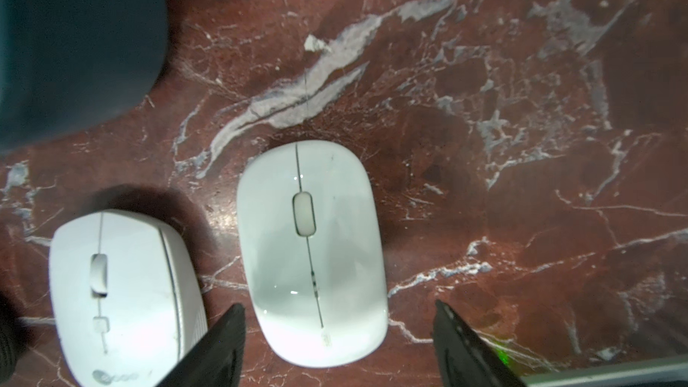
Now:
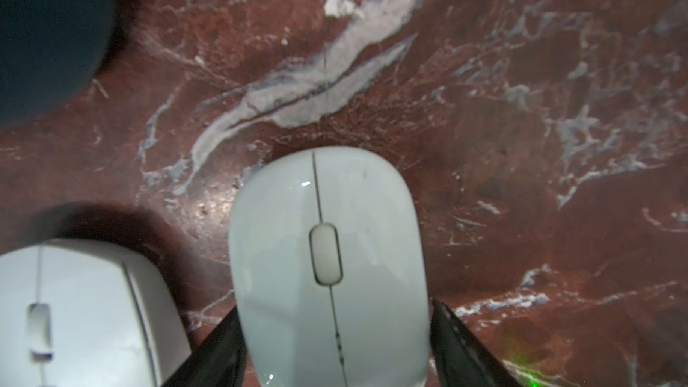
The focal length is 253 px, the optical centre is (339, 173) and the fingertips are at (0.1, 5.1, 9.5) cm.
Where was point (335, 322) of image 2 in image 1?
[311, 264]
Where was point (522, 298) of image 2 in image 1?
[469, 266]
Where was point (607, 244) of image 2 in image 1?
[531, 220]
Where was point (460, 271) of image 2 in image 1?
[416, 242]
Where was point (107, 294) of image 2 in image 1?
[148, 249]
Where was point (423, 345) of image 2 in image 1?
[378, 288]
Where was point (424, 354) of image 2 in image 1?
[379, 296]
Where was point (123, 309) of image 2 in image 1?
[158, 262]
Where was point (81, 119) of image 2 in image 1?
[134, 122]
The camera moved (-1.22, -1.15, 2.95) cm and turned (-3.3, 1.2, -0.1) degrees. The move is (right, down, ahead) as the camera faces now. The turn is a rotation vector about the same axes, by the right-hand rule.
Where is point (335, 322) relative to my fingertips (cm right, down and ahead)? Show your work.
Same point in image 1: (311, 264)
Lens distortion: small
Corrected for the turn = (311, 264) rotated by (3.3, -1.2, 0.1) degrees = (306, 248)
Shift in y = 248 - 322 = -74 px
Pixels from centre = 248 - 173 = 75 px
Depth = (focal length * move down - pixels from centre * move ahead) / shift = (253 * (-1.15) - 75 * 2.95) / (-74) = (-290.95 - 221.25) / (-74) = -512.2 / (-74) = 6.9 cm
Right of the camera ≈ -0.1 cm
Down from the camera ≈ 3.8 cm
Offset = (right, down, depth) - fingertips = (-0.1, 3.8, 6.9) - (0.1, 5.1, 9.5) = (-0.2, -1.3, -2.6) cm
Would the fingertips close on that exact spot? no
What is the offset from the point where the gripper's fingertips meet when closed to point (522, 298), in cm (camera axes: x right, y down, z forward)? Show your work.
Same point in image 1: (469, 266)
Lens distortion: small
Corrected for the turn = (469, 266) rotated by (3.3, -1.2, 0.1) degrees = (460, 249)
Shift in x = 460 - 522 = -62 px
Pixels from centre = 460 - 339 = 121 px
Depth = (focal length * move right - pixels from centre * move ahead) / shift = (253 * (-1.22) - 121 * 2.95) / (-62) = (-308.66 - 356.95) / (-62) = -665.61 / (-62) = 10.7 cm
Right of the camera ≈ 7.8 cm
Down from the camera ≈ 4.9 cm
Offset = (right, down, depth) - fingertips = (7.8, 4.9, 10.7) - (0.1, 5.1, 9.5) = (7.7, -0.2, 1.2) cm
Would the fingertips close on that exact spot? no
